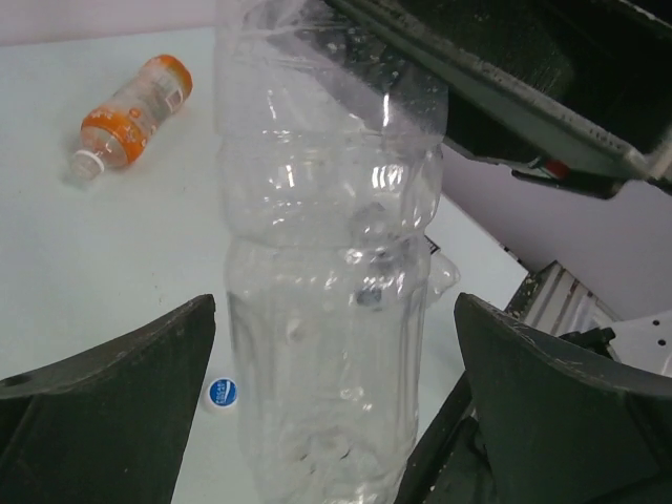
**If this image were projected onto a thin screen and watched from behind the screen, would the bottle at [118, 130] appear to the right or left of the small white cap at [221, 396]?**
Right

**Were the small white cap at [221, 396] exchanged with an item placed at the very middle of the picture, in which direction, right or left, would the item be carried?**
Left

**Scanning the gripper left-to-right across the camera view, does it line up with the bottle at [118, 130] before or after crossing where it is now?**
Before

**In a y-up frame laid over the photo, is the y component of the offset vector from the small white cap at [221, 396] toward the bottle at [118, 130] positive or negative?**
Positive

